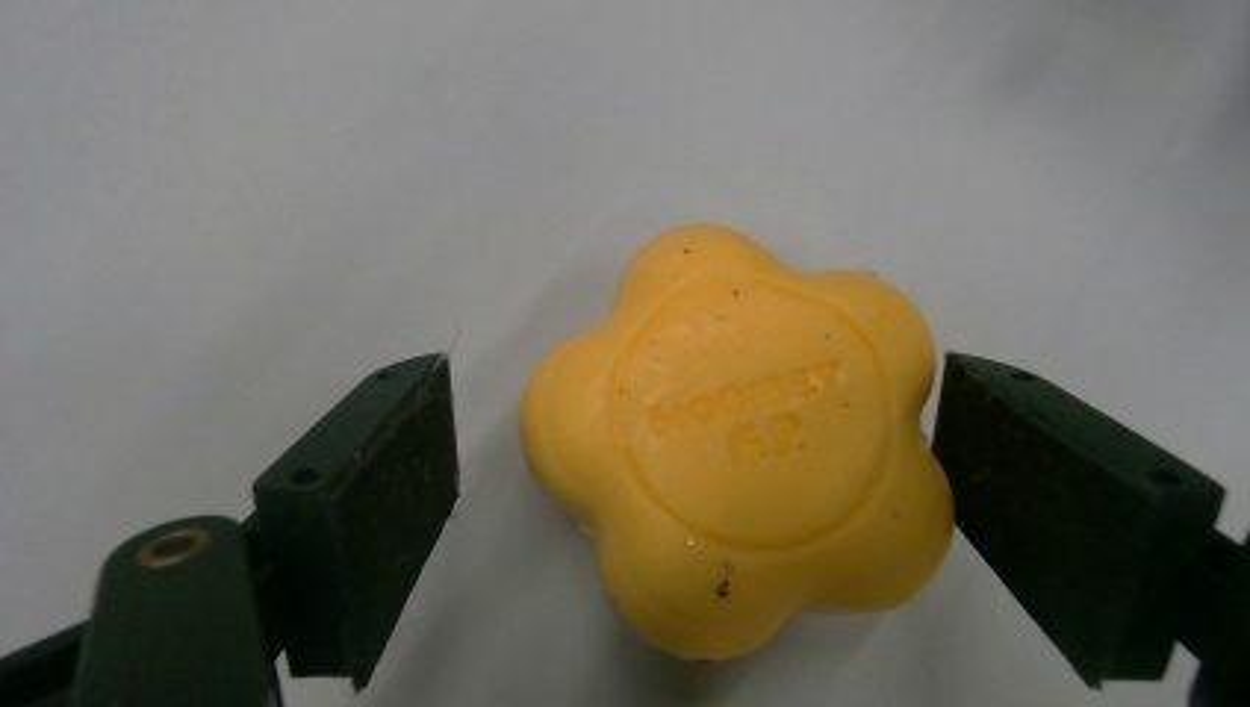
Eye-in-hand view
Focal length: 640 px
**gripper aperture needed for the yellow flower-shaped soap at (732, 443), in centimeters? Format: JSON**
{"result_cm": 5.8}

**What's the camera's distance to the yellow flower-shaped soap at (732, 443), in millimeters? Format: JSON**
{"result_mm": 85}

